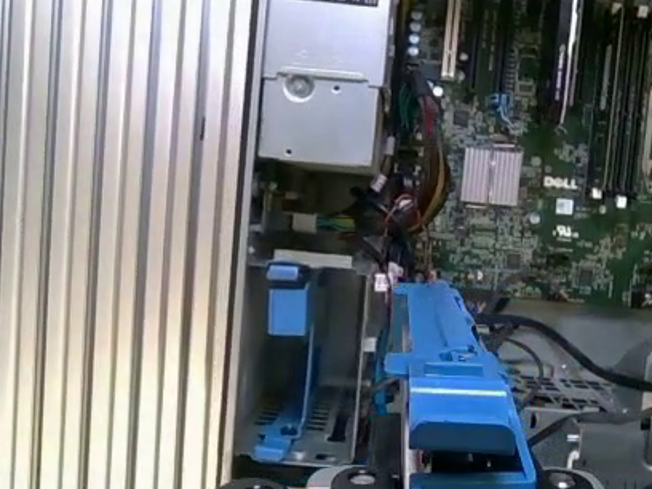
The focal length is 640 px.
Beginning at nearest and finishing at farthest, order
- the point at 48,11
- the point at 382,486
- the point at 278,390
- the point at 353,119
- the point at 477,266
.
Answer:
the point at 382,486
the point at 353,119
the point at 278,390
the point at 477,266
the point at 48,11

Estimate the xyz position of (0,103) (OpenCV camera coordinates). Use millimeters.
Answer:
(-271, -119, 558)

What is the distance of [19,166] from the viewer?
0.557 m

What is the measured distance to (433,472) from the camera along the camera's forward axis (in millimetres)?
112

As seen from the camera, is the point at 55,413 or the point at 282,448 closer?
the point at 282,448

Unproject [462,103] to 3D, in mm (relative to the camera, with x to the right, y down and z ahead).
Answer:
(107, -110, 486)

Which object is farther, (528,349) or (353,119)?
(528,349)

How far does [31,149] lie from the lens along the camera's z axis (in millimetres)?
554

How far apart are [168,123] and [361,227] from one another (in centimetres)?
20.0

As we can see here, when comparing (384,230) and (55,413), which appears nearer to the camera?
(384,230)

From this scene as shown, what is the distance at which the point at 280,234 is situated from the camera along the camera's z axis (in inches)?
15.13

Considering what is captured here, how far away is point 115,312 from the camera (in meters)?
0.551

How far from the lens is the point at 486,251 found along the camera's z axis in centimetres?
49.2

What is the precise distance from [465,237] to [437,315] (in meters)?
0.320

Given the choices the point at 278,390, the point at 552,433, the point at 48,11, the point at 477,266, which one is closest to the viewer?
the point at 552,433

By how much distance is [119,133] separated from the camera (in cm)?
54.2

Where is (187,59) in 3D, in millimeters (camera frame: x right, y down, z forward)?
(-112, -151, 532)

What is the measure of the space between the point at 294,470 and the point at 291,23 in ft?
0.824

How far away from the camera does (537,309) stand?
50.1 cm

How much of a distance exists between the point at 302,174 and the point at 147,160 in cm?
18.9

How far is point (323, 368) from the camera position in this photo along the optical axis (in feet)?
1.553

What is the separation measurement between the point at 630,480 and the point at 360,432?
18.7 centimetres

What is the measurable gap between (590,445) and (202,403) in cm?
31.2
